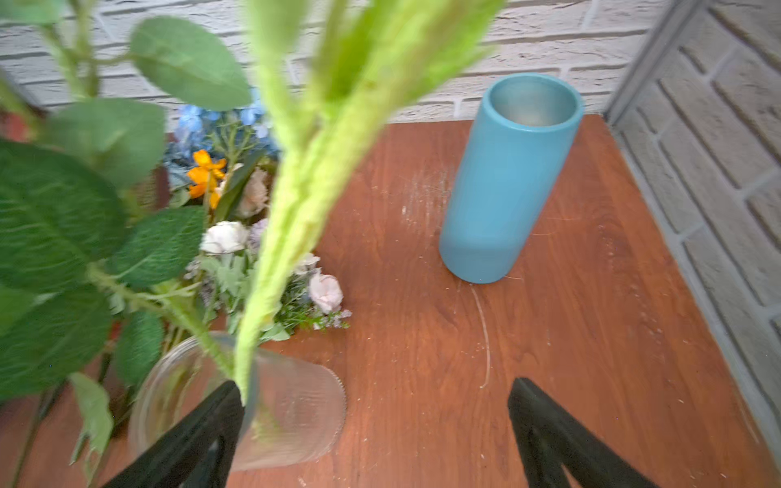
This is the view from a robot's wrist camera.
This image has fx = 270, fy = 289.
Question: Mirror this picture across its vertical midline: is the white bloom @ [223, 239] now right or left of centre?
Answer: Right.

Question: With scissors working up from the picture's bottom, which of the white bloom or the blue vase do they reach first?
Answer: The white bloom.

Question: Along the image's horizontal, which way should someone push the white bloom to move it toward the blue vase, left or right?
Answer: Right.

